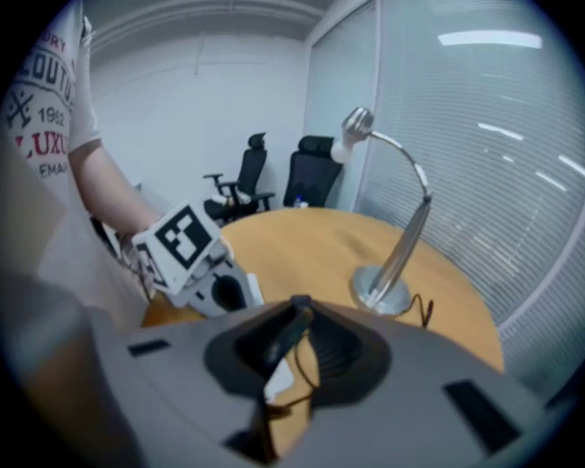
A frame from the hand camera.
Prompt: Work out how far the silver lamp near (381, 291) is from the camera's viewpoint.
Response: 0.26 meters

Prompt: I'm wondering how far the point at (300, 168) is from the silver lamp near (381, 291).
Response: 1.20 meters

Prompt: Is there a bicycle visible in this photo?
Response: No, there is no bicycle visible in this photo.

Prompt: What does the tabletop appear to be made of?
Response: The tabletop appears to be made of wood or a wood-effect material.

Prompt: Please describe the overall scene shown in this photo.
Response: The photo shows an office-like room with white walls and a glass partition, in which a silver desk lamp stands on a rounded, light brown table. Black office chairs are visible beyond the table, and a person in a white printed shirt is on the left beside a device bearing a black-and-white square marker. Part of a grey and black gripper occupies the foreground.

